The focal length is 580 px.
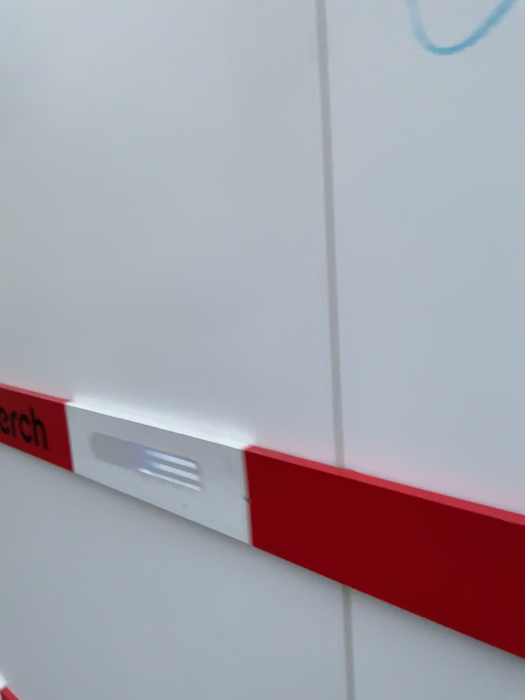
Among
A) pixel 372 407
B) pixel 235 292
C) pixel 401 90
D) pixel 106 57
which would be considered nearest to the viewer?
pixel 401 90

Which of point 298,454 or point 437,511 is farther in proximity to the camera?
point 298,454

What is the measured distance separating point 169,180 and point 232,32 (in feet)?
0.72

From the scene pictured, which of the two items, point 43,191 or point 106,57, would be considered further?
point 43,191

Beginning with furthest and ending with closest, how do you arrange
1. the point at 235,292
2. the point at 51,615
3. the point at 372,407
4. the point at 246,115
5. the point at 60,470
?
the point at 51,615 → the point at 60,470 → the point at 235,292 → the point at 246,115 → the point at 372,407

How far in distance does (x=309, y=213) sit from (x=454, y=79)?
214 millimetres

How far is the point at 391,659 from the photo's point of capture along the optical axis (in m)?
0.73

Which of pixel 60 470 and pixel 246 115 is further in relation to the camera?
pixel 60 470

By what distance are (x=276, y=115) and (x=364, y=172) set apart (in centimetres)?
15

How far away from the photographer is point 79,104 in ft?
3.31

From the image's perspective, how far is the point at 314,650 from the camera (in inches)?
32.3

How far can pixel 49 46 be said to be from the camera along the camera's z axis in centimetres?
105

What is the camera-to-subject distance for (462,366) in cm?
60

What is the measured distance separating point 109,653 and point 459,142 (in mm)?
1234

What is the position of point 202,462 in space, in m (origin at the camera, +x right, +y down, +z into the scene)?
(-0.09, 0.18, 0.88)

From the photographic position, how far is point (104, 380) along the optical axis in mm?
1090

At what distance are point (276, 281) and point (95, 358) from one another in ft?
1.59

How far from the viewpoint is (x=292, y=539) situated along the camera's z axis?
30.7 inches

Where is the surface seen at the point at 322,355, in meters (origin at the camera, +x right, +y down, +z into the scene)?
(0.08, 0.02, 0.72)

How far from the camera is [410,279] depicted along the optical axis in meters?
0.62

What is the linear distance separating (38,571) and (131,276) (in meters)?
0.93

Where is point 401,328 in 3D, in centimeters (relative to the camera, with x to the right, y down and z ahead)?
(15, -2, 64)

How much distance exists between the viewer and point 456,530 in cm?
61
